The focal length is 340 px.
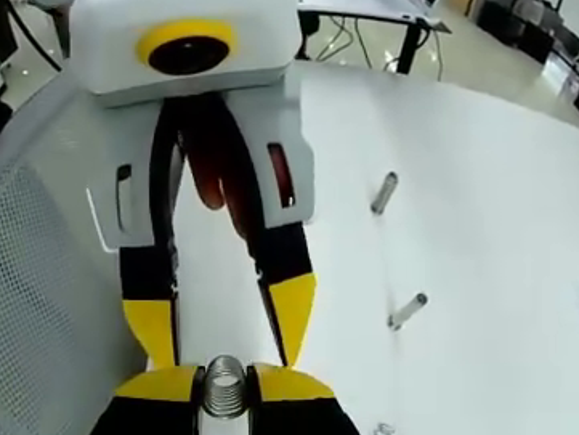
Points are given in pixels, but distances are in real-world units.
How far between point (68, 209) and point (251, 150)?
0.238m

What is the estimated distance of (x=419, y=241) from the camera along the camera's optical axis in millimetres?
369

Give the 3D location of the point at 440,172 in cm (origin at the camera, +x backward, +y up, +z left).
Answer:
(-44.7, 6.2, -21.7)

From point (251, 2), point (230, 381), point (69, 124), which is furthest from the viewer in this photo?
point (69, 124)

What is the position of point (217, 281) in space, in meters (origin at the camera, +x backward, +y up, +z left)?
(-0.307, -0.060, 0.066)

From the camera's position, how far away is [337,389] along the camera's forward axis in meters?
0.263

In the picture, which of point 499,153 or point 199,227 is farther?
point 499,153

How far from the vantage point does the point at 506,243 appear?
390 mm

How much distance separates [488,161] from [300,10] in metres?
0.375

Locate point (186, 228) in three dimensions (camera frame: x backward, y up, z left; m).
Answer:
(-0.336, -0.012, 0.104)

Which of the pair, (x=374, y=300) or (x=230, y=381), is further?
(x=374, y=300)

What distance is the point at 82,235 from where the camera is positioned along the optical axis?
0.966ft

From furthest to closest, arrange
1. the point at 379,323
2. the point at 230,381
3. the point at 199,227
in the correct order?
the point at 199,227, the point at 379,323, the point at 230,381

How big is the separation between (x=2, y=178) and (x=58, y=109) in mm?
82

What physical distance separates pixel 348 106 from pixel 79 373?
50.4 cm

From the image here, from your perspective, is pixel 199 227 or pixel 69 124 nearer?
pixel 69 124

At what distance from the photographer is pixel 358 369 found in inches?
10.85

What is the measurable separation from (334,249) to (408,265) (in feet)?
0.276

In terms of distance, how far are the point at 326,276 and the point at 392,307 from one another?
73 millimetres

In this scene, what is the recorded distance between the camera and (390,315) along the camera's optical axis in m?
0.311

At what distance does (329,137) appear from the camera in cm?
45.3

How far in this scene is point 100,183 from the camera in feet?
0.391

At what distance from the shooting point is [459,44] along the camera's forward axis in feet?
9.914
